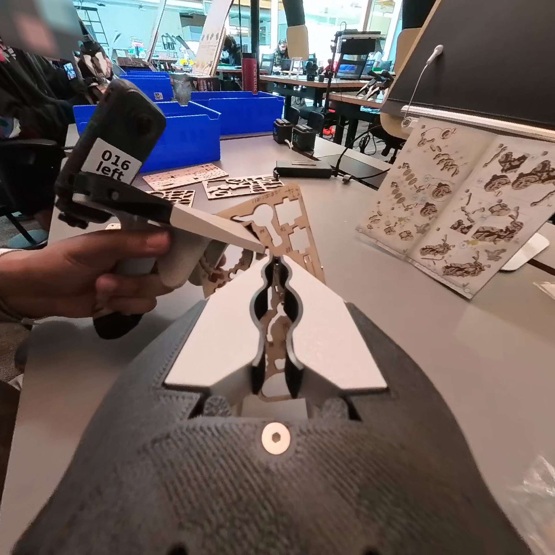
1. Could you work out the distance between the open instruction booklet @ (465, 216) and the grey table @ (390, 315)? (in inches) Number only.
6.0
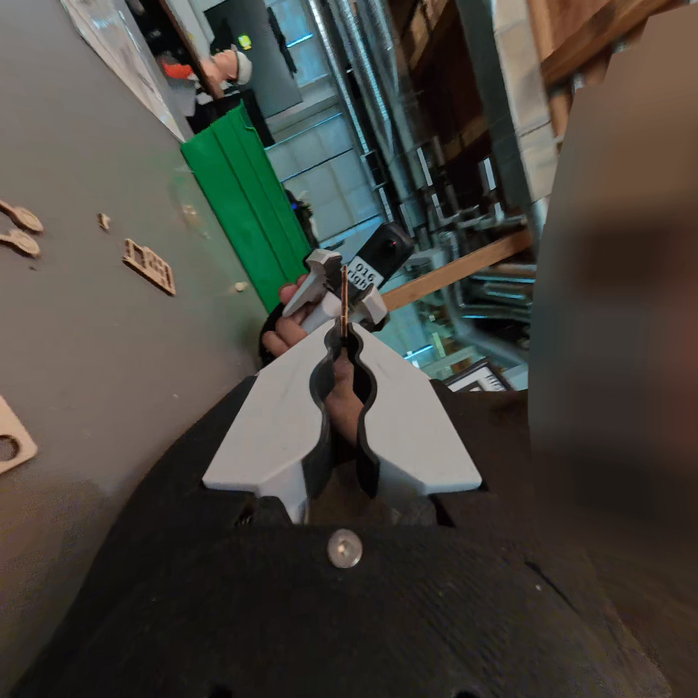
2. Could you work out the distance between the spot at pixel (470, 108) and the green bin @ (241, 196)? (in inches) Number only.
161.4
